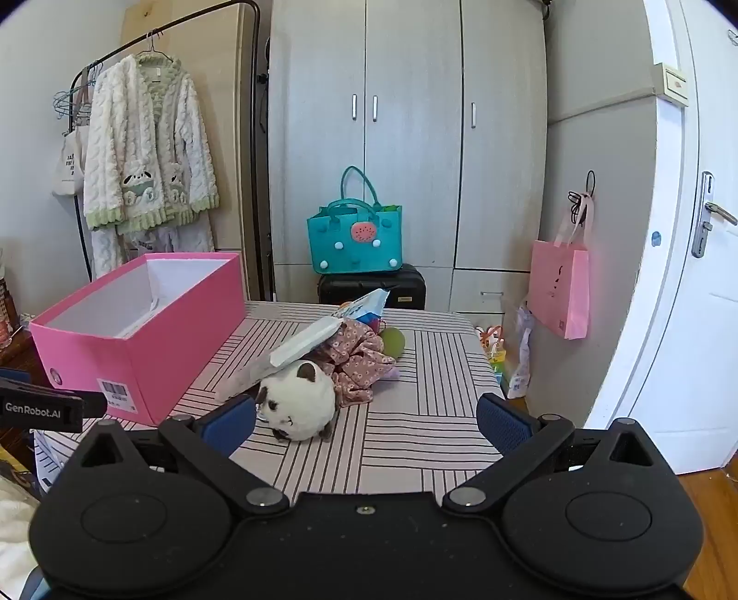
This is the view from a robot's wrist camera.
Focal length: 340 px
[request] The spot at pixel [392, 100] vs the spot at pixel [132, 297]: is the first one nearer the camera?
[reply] No.
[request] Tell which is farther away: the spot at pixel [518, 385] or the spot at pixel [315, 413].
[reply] The spot at pixel [518, 385].
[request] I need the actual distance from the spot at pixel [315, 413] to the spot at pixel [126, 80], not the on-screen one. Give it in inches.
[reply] 46.4 inches.
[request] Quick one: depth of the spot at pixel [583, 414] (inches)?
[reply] 32.4 inches.
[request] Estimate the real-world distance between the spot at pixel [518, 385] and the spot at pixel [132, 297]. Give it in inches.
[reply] 53.2 inches.
